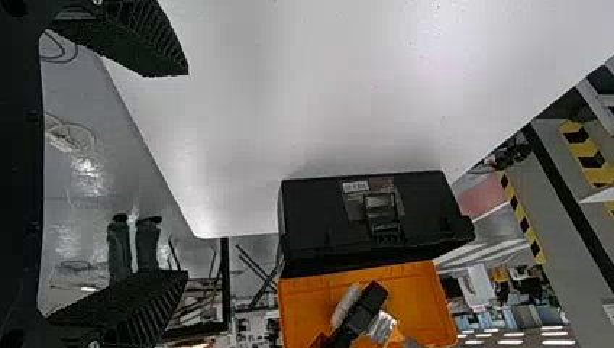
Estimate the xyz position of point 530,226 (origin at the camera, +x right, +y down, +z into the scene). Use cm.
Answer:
(170.0, 41.3, 236.7)

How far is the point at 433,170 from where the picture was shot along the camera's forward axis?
0.63m

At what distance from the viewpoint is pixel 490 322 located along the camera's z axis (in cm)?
746.4

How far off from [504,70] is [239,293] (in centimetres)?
427.3

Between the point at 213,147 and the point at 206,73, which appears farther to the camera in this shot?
the point at 213,147

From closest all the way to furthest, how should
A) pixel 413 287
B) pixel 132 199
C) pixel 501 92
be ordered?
pixel 501 92
pixel 413 287
pixel 132 199

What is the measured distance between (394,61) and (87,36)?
296 millimetres

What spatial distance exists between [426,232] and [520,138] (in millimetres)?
2105

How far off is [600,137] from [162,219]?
3.08 meters

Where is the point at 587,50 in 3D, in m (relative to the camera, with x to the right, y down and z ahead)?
(0.341, -0.149, 0.380)

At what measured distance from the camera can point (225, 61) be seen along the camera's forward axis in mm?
320

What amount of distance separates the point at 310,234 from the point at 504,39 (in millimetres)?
374

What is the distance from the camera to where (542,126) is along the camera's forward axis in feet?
6.94

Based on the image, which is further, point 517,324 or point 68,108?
point 517,324

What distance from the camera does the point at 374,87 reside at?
0.39m

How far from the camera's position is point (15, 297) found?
0.09 meters

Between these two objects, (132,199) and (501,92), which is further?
(132,199)

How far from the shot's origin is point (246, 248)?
9.869ft

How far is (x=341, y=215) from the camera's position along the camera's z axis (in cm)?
55.0

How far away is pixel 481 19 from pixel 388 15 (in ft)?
0.33

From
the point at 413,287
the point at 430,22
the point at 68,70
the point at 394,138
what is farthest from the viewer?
the point at 68,70

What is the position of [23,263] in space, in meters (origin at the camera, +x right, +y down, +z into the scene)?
(-0.088, 0.028, 0.097)

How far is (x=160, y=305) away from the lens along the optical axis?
0.17 meters
